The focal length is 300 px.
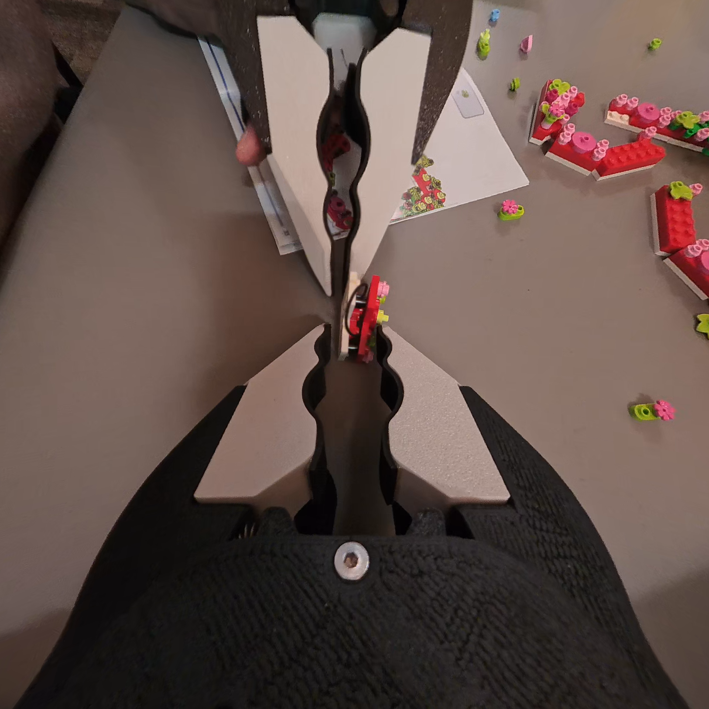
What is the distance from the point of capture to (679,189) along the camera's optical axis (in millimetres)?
188

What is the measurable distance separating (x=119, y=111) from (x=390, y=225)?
0.612ft

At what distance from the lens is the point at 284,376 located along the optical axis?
0.10 meters

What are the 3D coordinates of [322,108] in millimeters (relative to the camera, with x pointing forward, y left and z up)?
(116, 13, 96)

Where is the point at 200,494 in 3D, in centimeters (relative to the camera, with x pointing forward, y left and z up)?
(6.4, 3.3, -3.0)

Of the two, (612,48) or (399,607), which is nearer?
(399,607)

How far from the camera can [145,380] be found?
0.464ft

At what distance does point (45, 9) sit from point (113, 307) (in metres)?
2.14

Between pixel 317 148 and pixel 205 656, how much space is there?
0.15m

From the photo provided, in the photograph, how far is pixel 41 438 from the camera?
0.428 feet

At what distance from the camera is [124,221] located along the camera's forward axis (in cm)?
16.5

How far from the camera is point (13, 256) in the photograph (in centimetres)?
15.4

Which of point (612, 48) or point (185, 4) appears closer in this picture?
point (185, 4)

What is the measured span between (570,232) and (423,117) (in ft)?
0.43

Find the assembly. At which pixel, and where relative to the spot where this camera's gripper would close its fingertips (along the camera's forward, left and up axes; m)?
(364, 318), offset (-0.014, -0.005, 0.003)

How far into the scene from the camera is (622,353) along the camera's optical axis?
0.17 m

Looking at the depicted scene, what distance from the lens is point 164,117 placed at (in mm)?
189

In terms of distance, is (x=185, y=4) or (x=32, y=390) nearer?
(x=32, y=390)

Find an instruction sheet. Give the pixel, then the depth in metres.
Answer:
[460, 153], 0.200 metres
